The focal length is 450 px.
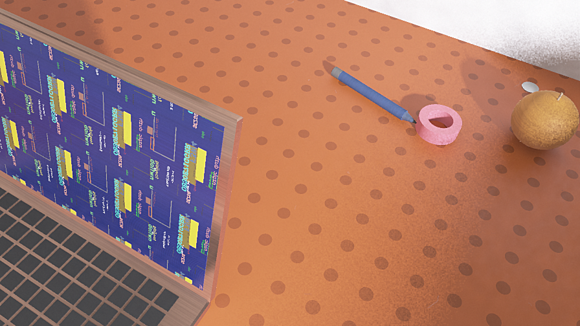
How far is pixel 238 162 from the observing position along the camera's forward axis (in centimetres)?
53.5

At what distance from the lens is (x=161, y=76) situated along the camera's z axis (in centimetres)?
62.6

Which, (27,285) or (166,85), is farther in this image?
(27,285)

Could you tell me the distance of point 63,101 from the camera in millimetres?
384

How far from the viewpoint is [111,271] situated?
1.406 feet

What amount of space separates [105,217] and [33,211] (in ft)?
0.308

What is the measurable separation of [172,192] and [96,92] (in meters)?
0.099

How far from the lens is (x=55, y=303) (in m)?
0.407

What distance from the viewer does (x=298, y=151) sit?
1.807ft

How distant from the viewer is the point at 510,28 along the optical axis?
659 mm

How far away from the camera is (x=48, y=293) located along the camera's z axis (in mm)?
412

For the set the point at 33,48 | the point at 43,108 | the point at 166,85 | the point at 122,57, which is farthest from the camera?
the point at 122,57

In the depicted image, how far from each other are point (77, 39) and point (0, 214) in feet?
1.029

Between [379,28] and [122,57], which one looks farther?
[379,28]

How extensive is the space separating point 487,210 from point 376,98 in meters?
0.197

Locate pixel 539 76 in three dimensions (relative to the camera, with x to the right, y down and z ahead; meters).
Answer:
(0.364, -0.127, 0.663)

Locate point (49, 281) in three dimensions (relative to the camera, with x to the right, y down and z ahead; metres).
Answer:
(-0.223, 0.109, 0.421)
